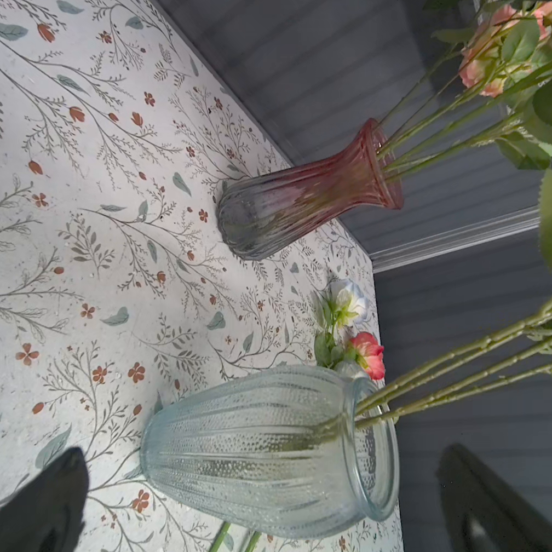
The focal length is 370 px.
Estimate the distance between the fingertips and the darker vase seen at (275, 208). 362 millimetres
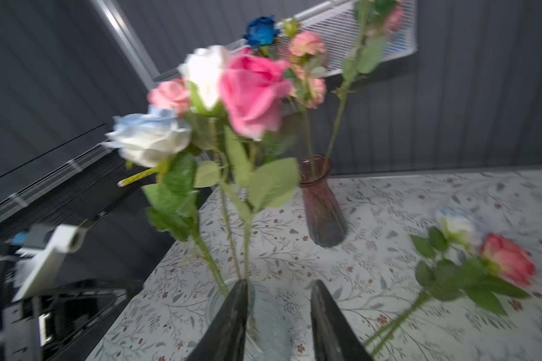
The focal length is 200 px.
Estimate the distance between the fingertips and the vase seen at (325, 219). 399 millimetres
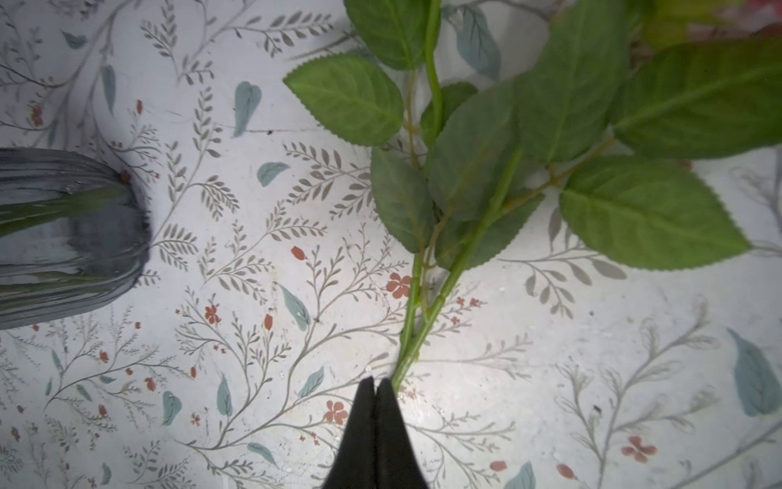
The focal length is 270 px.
Estimate the distance between the fingertips and the dark vase. 198 millimetres
